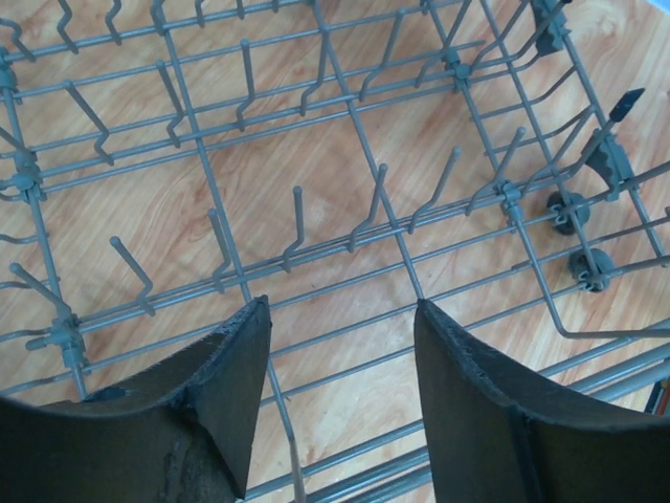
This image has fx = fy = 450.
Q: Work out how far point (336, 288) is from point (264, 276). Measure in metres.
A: roughly 0.052 metres
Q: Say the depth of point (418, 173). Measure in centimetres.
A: Its depth is about 34.9 centimetres.
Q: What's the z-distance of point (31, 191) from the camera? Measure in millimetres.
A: 292 millimetres from the camera.
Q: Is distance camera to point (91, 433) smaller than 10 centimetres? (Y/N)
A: Y.
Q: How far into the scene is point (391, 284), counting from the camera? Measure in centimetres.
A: About 33.0 centimetres.
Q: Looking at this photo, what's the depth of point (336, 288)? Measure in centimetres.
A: Roughly 32.5 centimetres.
